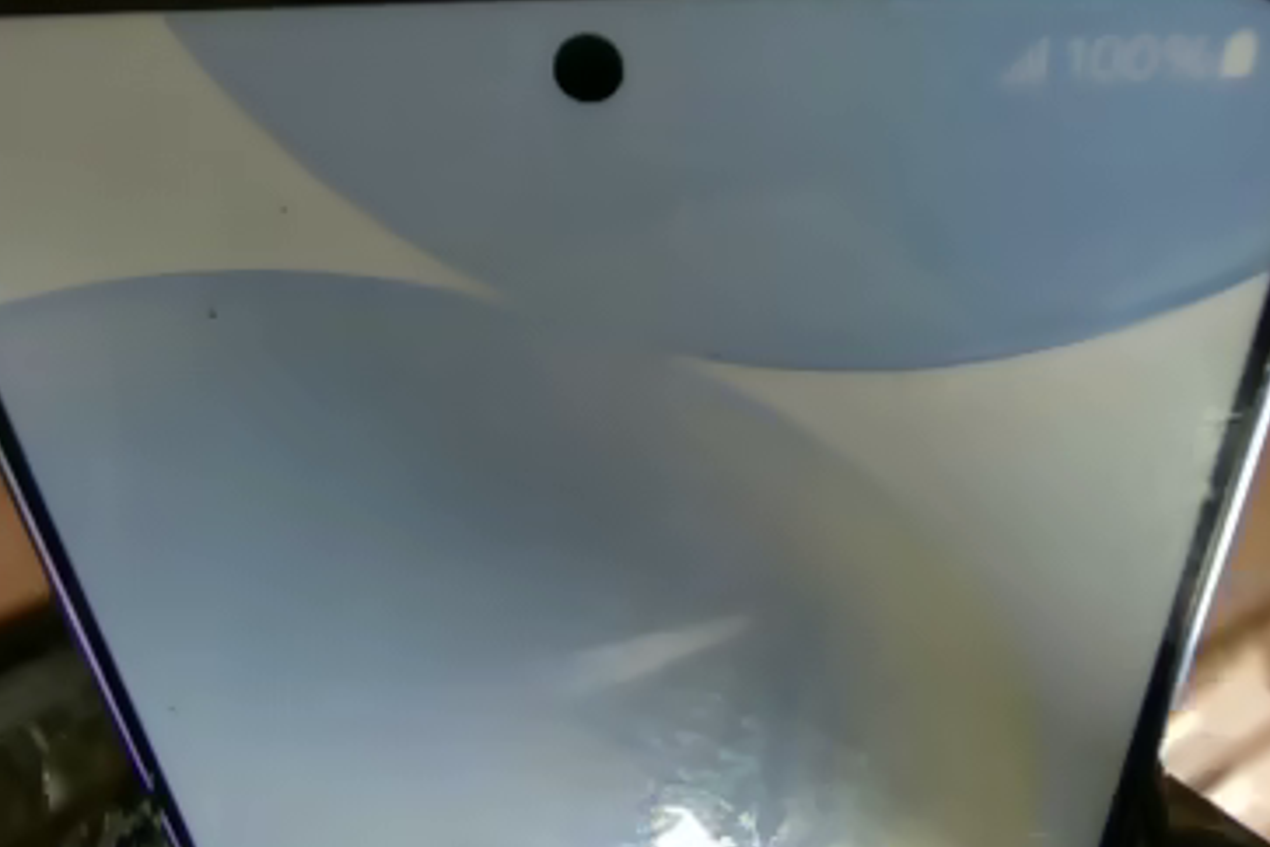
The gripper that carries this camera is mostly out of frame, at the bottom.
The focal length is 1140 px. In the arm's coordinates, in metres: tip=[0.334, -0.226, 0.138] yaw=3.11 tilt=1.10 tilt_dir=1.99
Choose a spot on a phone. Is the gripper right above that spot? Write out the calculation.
Phone: at (621, 306)
Spot straight below the gripper: (656, 821)
Error right in the image ≈ 0.021 m (measured parallel to the ground, though from here the point appears left of the landing spot)
Error up in the image ≈ 0.038 m
Image right, in the arm's axes = (cos(yaw), sin(yaw)) = (cos(3.11), sin(3.11)) = (-1.000, 0.032)
Image up, in the arm's axes = (-sin(yaw), cos(yaw)) = (-0.032, -1.000)
Move = error right × image right + error up × image up = 0.021 × (-1.000, 0.032) + 0.038 × (-0.032, -1.000) = (-0.022, -0.037) m
Target = tip + move = (0.334, -0.226) + (-0.022, -0.037) = (0.312, -0.263) m
Distance to move = √((-0.022)² + (-0.037)²) = 0.043 m
Lined up (within 0.02 m)? 0.043 ≥ 0.02, so no
